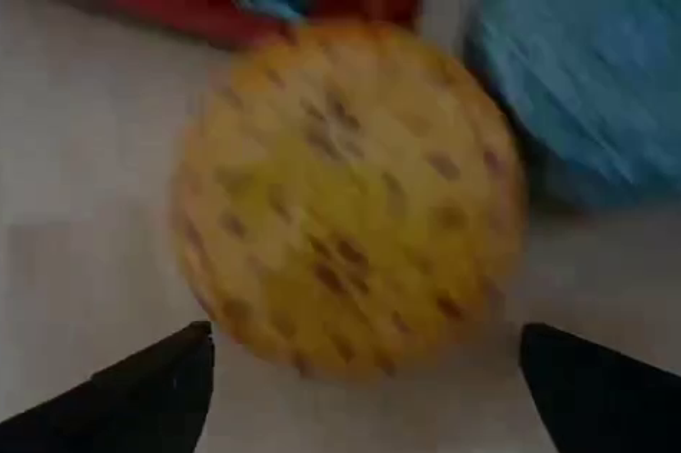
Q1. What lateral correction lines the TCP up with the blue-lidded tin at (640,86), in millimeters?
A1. Right by 37 millimeters

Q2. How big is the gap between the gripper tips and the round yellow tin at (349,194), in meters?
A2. About 0.047 meters

